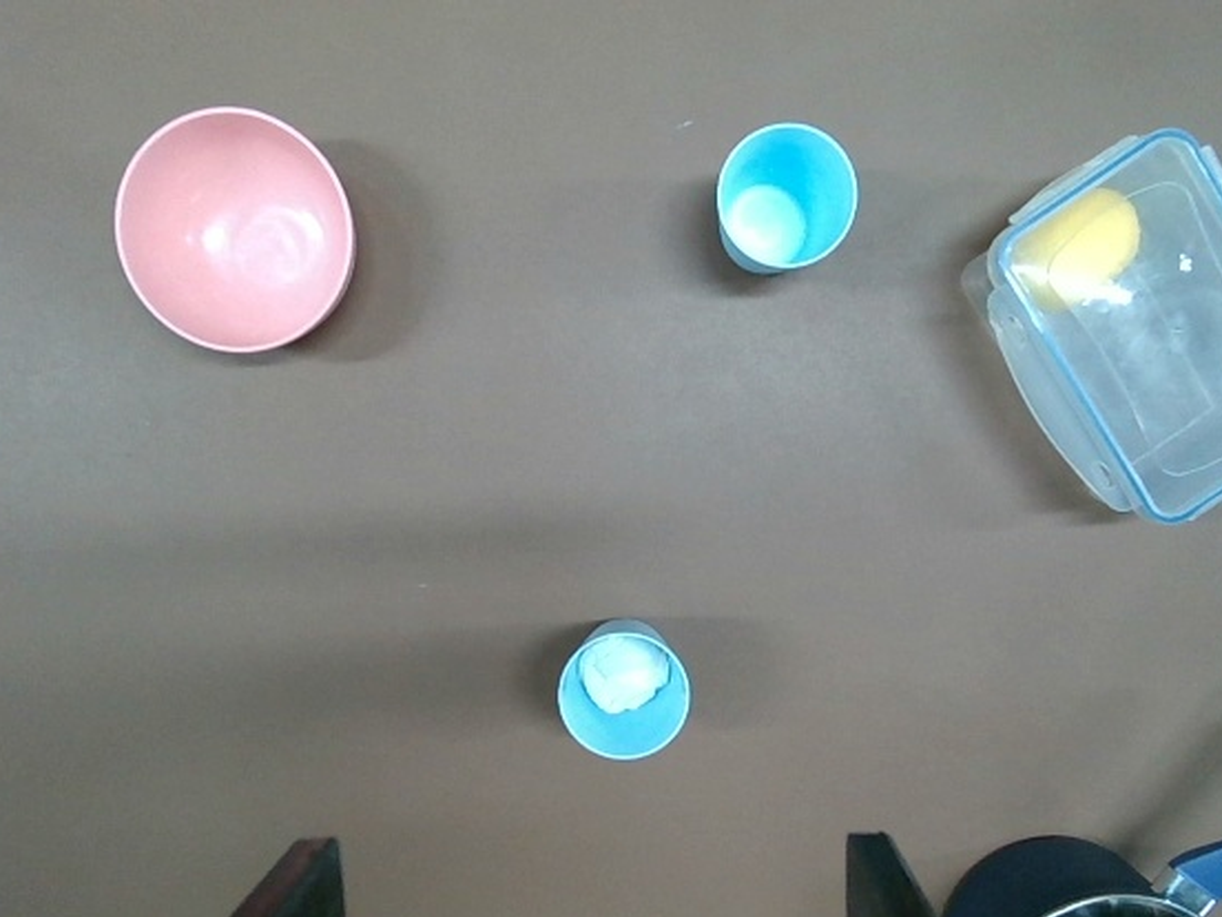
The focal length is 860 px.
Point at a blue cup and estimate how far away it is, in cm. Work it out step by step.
Location: (789, 193)
Opposite edges: (788, 125), (788, 269)
Span in the image = 269 - 125 = 144 px
Real span ≈ 8.5 cm
Depth = focal length * real span / span in the image = 860 * 8.5 / 144 = 50.8 cm
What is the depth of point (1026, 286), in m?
0.496
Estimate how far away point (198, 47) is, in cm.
51.7
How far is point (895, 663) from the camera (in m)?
0.577
